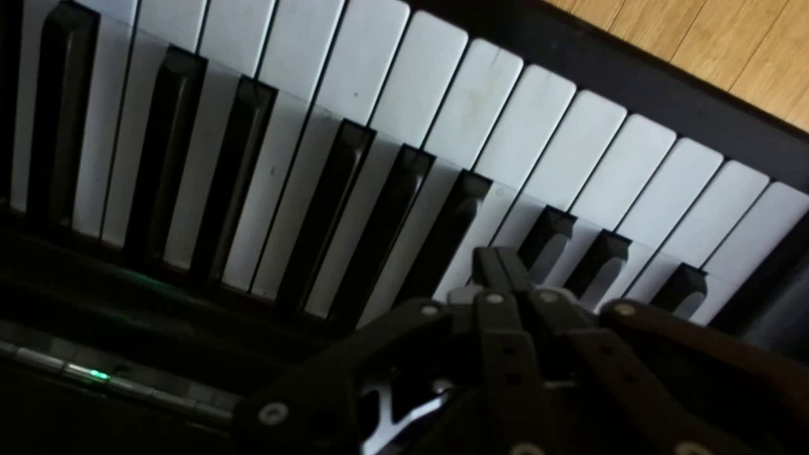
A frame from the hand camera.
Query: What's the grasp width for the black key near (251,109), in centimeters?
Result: around 1.5 cm
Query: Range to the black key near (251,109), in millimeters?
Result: around 181 mm
